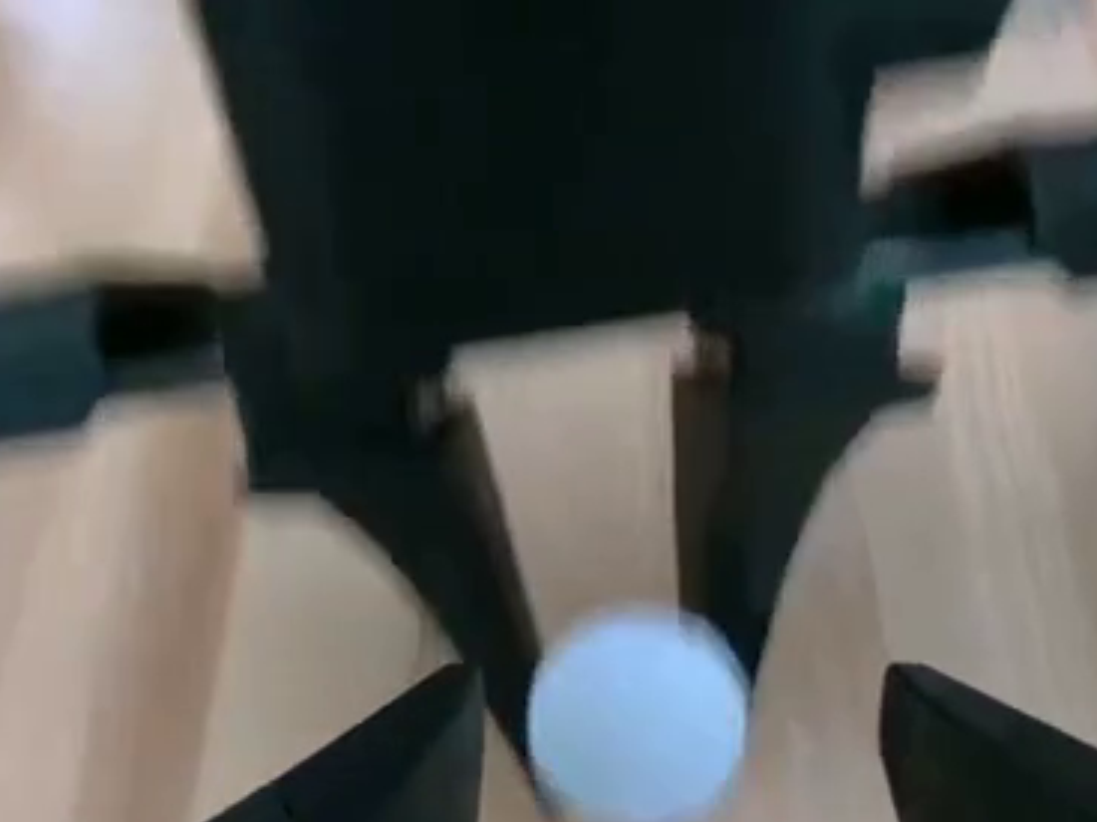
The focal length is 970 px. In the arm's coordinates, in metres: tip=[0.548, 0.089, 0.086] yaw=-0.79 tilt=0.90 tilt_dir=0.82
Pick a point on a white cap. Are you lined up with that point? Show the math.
White cap: pixel (638, 694)
Where the gripper would land if lowered straight down: (679, 716)
Gap right in the image: about -0.004 m
Gap up in the image: about 0.003 m
Image right, in the arm's axes = (cos(yaw), sin(yaw)) = (cos(-0.79), sin(-0.79)) = (0.704, -0.710)
Image up, in the arm's axes = (-sin(yaw), cos(yaw)) = (0.710, 0.704)
Move = gap right * image right + gap up * image up = -0.004 * (0.704, -0.710) + 0.003 * (0.710, 0.704) = (-0.001, 0.005) m
Target = tip + move = (0.548, 0.089) + (-0.001, 0.005) = (0.547, 0.094) m
Distance to move = sqrt((-0.001)^2 + 0.005^2) = 0.005 m
Lined up (within 0.02 m)? 0.005 < 0.02, so yes
